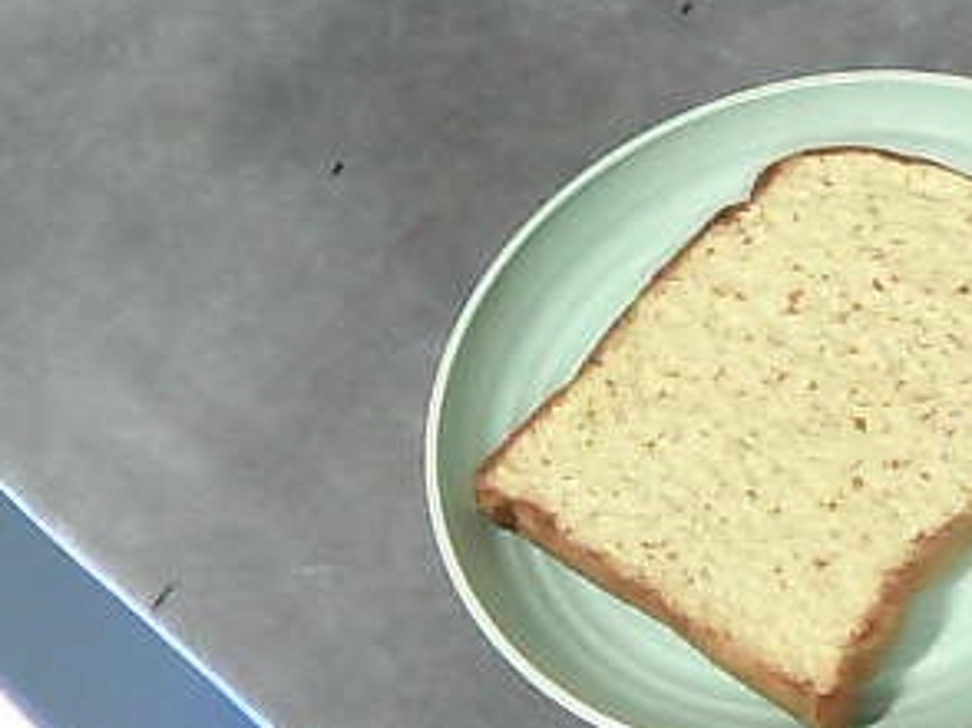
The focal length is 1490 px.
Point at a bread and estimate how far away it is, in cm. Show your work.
Position in the image: (838, 385)
Edges: (652, 615), (970, 180)
Size in pixels = √((970 − 652)² + (615 − 180)²) = 539 px
Actual size ≈ 14.1 cm
Depth = focal length × actual size ÷ size in pixels = 1490 × 14.1 ÷ 539 = 39.0 cm
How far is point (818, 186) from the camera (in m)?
0.398
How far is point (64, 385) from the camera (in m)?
0.497
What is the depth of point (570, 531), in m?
0.382
